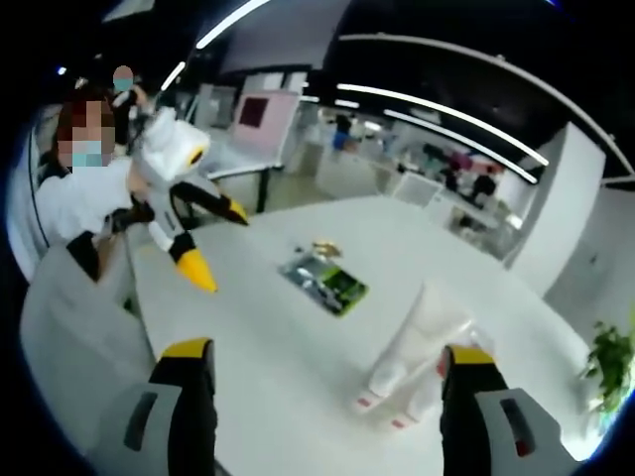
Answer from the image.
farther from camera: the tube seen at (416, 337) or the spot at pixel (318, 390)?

the spot at pixel (318, 390)

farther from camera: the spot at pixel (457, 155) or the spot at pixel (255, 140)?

the spot at pixel (457, 155)

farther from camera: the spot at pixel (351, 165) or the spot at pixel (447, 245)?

the spot at pixel (351, 165)

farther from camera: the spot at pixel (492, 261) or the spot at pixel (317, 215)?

the spot at pixel (492, 261)

